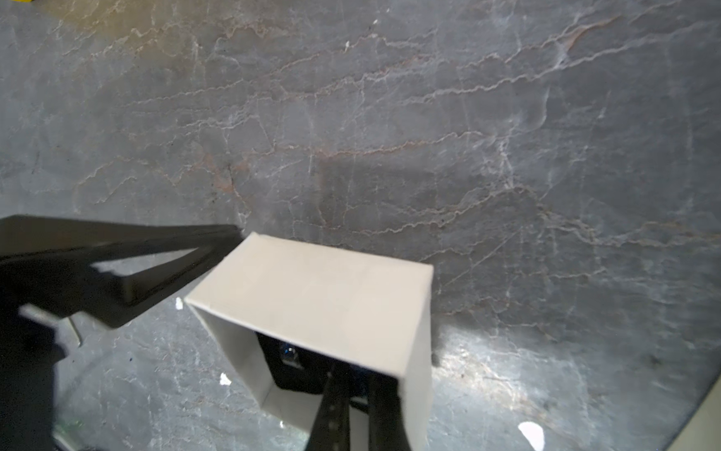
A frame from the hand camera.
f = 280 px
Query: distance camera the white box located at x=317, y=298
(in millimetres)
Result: 80 millimetres
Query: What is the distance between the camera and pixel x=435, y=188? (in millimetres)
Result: 124 millimetres
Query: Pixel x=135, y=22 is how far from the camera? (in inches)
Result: 7.3 inches
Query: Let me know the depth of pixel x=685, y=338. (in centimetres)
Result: 9.9 centimetres
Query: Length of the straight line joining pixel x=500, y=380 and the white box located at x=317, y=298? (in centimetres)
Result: 9.4 centimetres
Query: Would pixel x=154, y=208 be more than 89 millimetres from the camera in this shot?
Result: Yes
